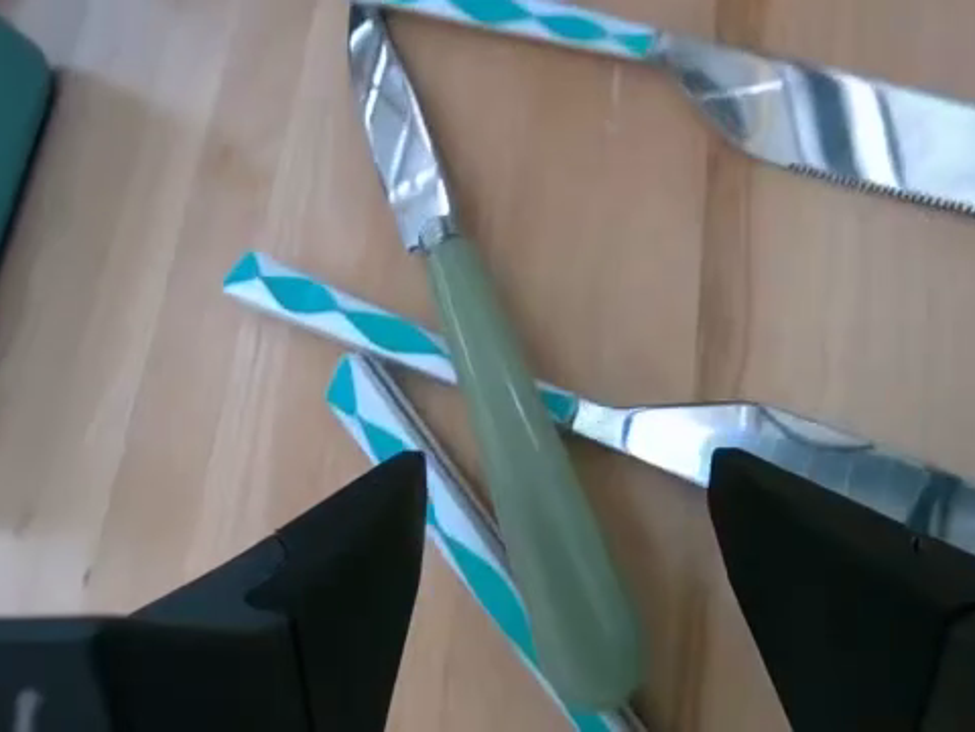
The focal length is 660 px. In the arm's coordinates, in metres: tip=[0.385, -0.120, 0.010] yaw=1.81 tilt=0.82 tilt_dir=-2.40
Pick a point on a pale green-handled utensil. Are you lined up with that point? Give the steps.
Pale green-handled utensil: pixel (508, 440)
Spot straight below the gripper: (591, 498)
Error right in the picture ≈ -0.016 m
Error up in the picture ≈ 0.012 m
Picture right, in the arm's axes = (cos(yaw), sin(yaw)) = (cos(1.81), sin(1.81)) = (-0.237, 0.972)
Picture up, in the arm's axes = (-sin(yaw), cos(yaw)) = (-0.972, -0.237)
Move = error right * picture right + error up * picture up = -0.016 * (-0.237, 0.972) + 0.012 * (-0.972, -0.237) = (-0.008, -0.018) m
Target = tip + move = (0.385, -0.120) + (-0.008, -0.018) = (0.377, -0.138) m
Distance to move = sqrt((-0.008)^2 + (-0.018)^2) = 0.01970 m
Lined up (within 0.02 m)? 0.01970 < 0.02, so yes
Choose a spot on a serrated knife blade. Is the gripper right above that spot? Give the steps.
Serrated knife blade: pixel (884, 133)
Spot straight below the gripper: (591, 498)
Error right in the picture ≈ 0.058 m
Error up in the picture ≈ 0.062 m
Picture right, in the arm's axes = (cos(yaw), sin(yaw)) = (cos(1.81), sin(1.81)) = (-0.237, 0.972)
Picture up, in the arm's axes = (-sin(yaw), cos(yaw)) = (-0.972, -0.237)
Move = error right * picture right + error up * picture up = 0.058 * (-0.237, 0.972) + 0.062 * (-0.972, -0.237) = (-0.074, 0.042) m
Target = tip + move = (0.385, -0.120) + (-0.074, 0.042) = (0.311, -0.078) m
Distance to move = sqrt((-0.074)^2 + 0.042^2) = 0.085 m
Lined up (within 0.02 m)? 0.085 >= 0.02, so no
